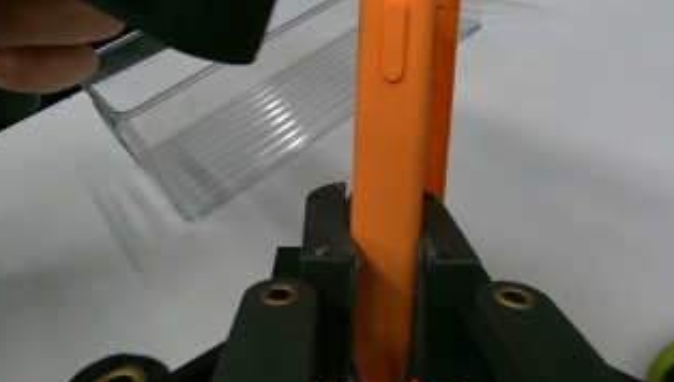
Depth of point (183, 104) from the viewer?
8.9 inches
camera to point (157, 174) distance pls
9.5 inches
ok so point (147, 149) and point (277, 292), which one is further away from the camera in this shot
Point (147, 149)
At what distance from the camera does point (617, 159) appear?
8.5 inches
From where the camera stands, is point (413, 54) or point (655, 226) closer?
Point (413, 54)
